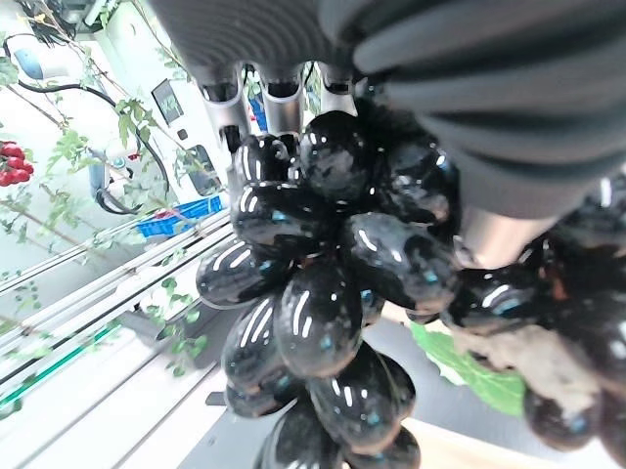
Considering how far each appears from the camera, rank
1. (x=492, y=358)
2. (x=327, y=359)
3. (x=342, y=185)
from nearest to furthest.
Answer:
1. (x=327, y=359)
2. (x=342, y=185)
3. (x=492, y=358)

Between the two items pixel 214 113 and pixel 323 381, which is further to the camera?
pixel 214 113

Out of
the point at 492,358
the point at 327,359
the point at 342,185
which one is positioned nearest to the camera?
the point at 327,359

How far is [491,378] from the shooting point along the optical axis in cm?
16.7

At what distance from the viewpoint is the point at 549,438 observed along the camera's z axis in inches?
4.06

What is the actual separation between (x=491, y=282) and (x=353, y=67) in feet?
0.239

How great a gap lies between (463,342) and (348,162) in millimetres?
82

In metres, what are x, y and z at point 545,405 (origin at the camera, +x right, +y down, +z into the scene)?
(0.075, 0.052, 0.102)

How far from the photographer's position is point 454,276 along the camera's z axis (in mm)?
71

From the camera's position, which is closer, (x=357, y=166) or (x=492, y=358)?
(x=357, y=166)

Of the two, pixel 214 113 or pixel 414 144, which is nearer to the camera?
pixel 414 144

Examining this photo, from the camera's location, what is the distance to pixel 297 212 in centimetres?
7.9

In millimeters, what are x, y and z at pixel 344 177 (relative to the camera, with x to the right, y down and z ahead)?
(7, -20, 83)

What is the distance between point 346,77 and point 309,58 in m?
0.034

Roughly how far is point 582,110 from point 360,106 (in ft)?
0.180

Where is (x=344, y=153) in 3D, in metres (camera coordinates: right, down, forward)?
(0.007, -0.026, 0.081)

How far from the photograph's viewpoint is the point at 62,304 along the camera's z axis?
635 mm

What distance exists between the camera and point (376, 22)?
0.047 metres

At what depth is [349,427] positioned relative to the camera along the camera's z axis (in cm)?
6.6

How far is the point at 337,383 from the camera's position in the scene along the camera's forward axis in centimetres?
6.8

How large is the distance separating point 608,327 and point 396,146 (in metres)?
0.077

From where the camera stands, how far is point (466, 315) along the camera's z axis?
99 mm

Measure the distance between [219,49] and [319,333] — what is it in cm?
6.7
